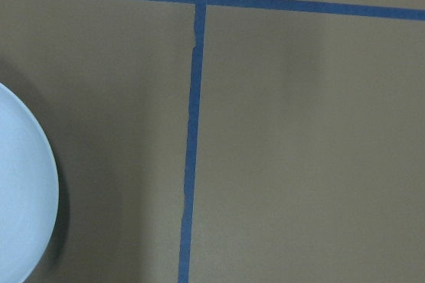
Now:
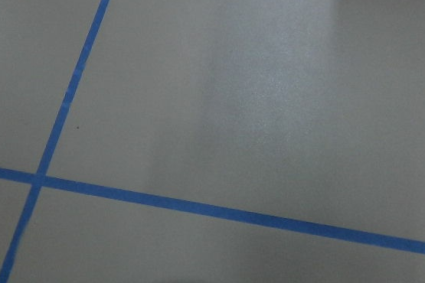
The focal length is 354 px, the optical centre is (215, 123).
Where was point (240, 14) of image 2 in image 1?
out of view
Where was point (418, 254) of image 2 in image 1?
[137, 0]
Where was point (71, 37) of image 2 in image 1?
out of view
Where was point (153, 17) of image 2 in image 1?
out of view
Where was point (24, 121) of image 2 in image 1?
out of view
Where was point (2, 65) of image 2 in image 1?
out of view
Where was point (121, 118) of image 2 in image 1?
out of view
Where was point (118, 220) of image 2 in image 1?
out of view
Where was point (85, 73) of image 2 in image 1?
out of view
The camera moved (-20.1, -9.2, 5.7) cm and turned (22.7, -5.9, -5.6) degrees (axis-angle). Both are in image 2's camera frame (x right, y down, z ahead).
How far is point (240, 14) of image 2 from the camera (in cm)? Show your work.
In image 1: out of view, so can't triangulate
Estimated depth ≈ 38.8 cm
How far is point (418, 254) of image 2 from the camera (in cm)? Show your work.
In image 1: (137, 0)
Lens distortion: small
Without the rotation = (137, 0) rotated by (-22.7, 5.9, 5.6) degrees = (183, 141)
Disparity in x = 183 − 418 = -235 px
Pixels from centre = 183 − 215 = -32 px
Depth = (focal length × move right − pixels from centre × move ahead) / disparity = (354 × (-20.1) − (-32) × 5.7) / (-235) = (-7115.4 − (-182.4)) / (-235) = -6933 / (-235) = 29.5 cm
